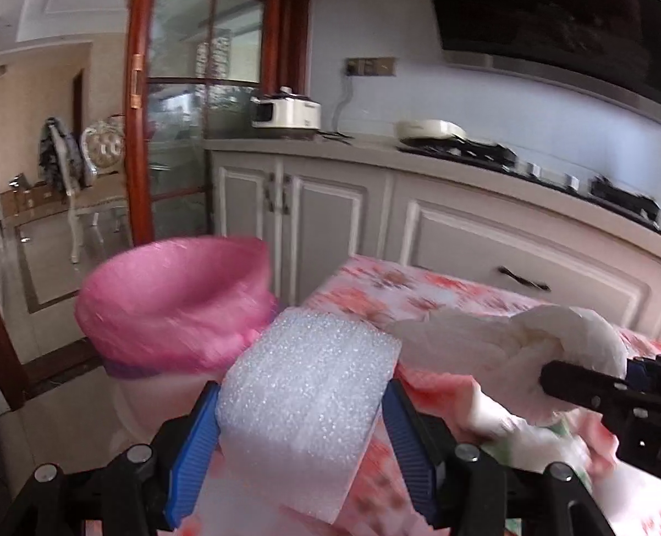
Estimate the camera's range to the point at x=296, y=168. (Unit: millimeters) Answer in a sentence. Seen from the camera, the point at x=296, y=168 lies at a depth of 995 mm.
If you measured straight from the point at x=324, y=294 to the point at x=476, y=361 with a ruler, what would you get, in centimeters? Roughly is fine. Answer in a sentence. distance from the point at x=324, y=294 to the point at x=476, y=361 is roughly 35 cm
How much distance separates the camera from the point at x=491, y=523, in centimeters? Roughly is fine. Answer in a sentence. The distance from the camera to the point at x=491, y=523 is 5 cm.
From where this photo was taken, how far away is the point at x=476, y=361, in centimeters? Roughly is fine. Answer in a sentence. In camera coordinates, the point at x=476, y=361 has a depth of 17 cm.
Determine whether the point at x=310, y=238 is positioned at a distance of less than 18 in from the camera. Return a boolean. false
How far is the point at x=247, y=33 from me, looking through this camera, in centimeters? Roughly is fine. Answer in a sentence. The point at x=247, y=33 has a depth from the camera of 133 cm.
